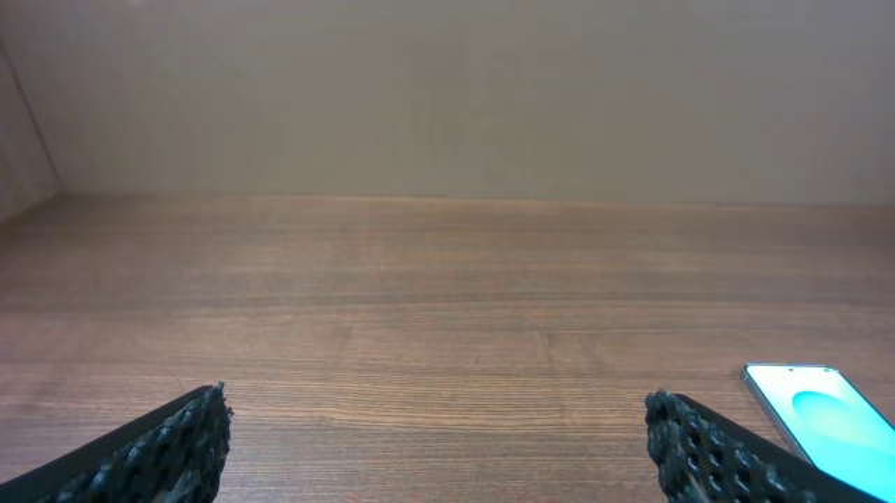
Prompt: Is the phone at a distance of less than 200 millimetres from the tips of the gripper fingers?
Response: no

